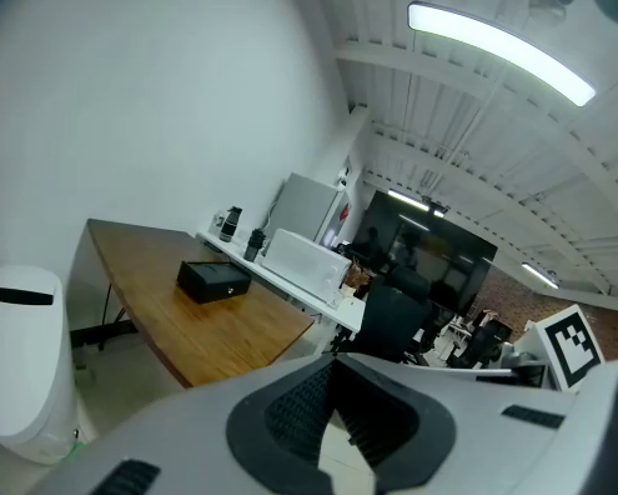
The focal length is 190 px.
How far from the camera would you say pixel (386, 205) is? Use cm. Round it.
159 cm

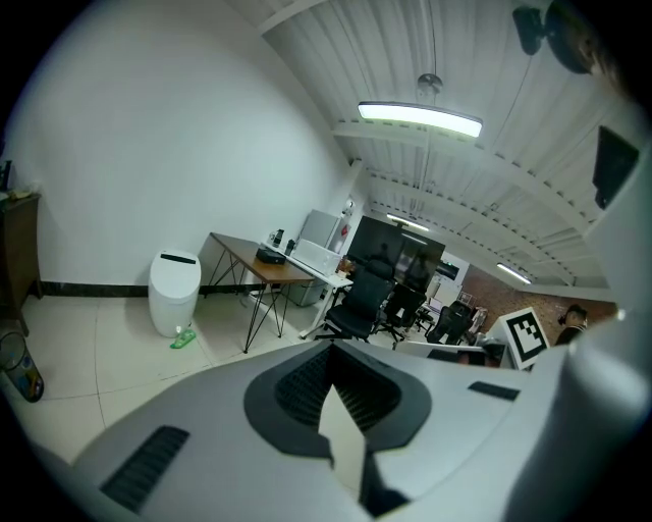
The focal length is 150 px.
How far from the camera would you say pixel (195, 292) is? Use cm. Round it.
90 cm

